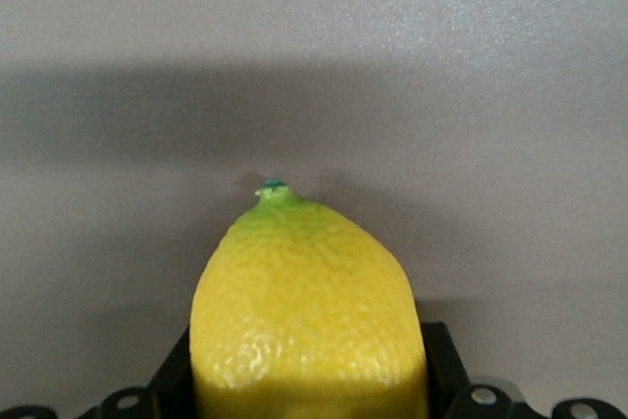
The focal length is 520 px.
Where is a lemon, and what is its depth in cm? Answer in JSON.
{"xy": [306, 348], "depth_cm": 11.0}
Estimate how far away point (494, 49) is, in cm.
15.3
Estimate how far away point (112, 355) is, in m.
0.168
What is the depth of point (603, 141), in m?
0.159
